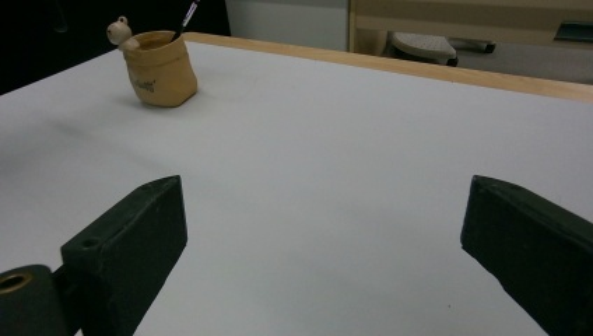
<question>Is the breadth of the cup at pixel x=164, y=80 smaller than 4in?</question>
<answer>Yes.</answer>
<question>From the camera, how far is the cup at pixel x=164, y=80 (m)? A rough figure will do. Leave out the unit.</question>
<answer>0.37</answer>
